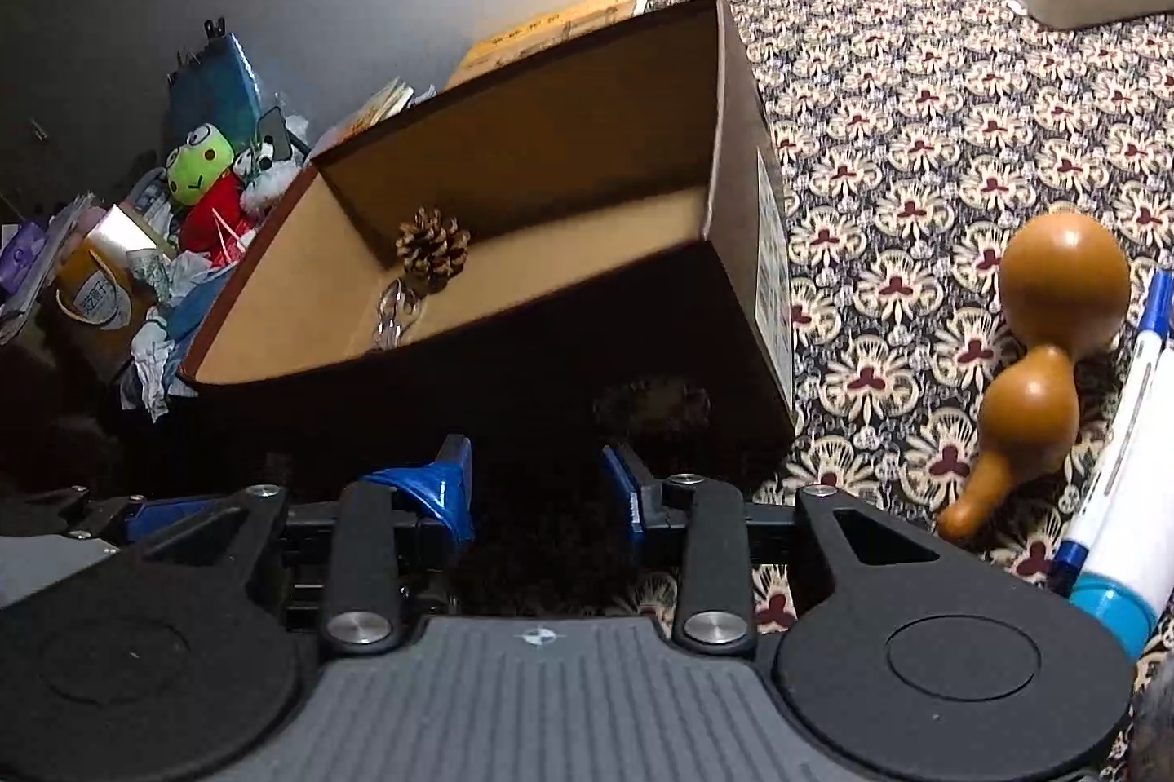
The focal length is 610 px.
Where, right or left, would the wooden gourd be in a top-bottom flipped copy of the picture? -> right
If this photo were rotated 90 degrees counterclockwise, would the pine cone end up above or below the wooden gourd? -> below
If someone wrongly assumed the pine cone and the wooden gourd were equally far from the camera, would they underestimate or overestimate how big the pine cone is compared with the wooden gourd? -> underestimate
